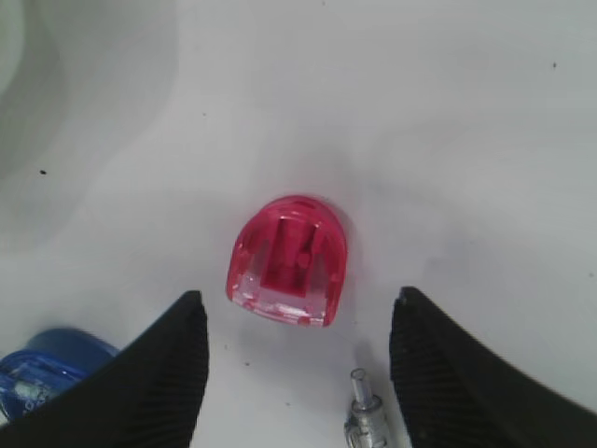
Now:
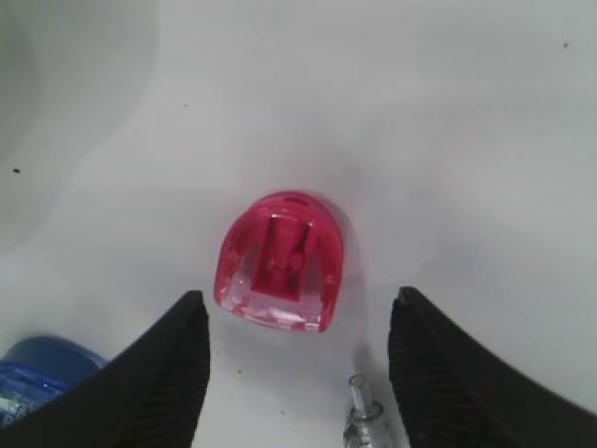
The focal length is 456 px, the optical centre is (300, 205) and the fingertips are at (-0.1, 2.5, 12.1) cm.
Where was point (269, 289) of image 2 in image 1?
[277, 286]
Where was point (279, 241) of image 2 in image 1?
[287, 241]
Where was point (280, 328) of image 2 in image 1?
[287, 322]
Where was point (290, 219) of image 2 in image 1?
[298, 221]
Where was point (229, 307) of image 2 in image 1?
[240, 302]
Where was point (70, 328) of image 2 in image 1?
[88, 320]
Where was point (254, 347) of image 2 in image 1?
[261, 341]
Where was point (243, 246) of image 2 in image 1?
[254, 246]
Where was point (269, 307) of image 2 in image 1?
[276, 302]
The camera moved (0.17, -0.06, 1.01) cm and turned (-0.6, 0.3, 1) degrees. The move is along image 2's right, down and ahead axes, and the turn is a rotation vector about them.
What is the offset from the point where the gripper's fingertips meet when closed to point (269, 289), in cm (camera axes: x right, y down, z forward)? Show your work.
Same point in image 1: (277, 286)
Lens distortion: small
Corrected for the turn = (277, 286) rotated by (0.6, -0.3, -1) degrees = (276, 282)
Shift in x = 276 − 269 = 7 px, too small to triangulate
Depth by eye ≈ 13.5 cm
Right of the camera = (x − centre x) × depth / focal length = (269 − 300) × 13.5 / 456 = -0.9 cm
Down from the camera = (y − centre y) × depth / focal length = (289 − 205) × 13.5 / 456 = 2.5 cm
Offset = (right, down, depth) − fingertips = (-0.9, 2.5, 13.5) − (-0.1, 2.5, 12.1) = (-0.8, 0.0, 1.4) cm
Between the fingers? maybe
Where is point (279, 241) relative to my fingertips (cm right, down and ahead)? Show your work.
Same point in image 1: (287, 241)
Lens distortion: small
Corrected for the turn = (287, 241) rotated by (0.6, -0.3, -1) degrees = (285, 236)
Shift in x = 285 − 279 = 6 px, too small to triangulate
Depth by eye ≈ 13.2 cm
Right of the camera = (x − centre x) × depth / focal length = (279 − 300) × 13.2 / 456 = -0.6 cm
Down from the camera = (y − centre y) × depth / focal length = (241 − 205) × 13.2 / 456 = 1.0 cm
Offset = (right, down, depth) − fingertips = (-0.6, 1.0, 13.2) − (-0.1, 2.5, 12.1) = (-0.5, -1.5, 1.1) cm
Between the fingers? no
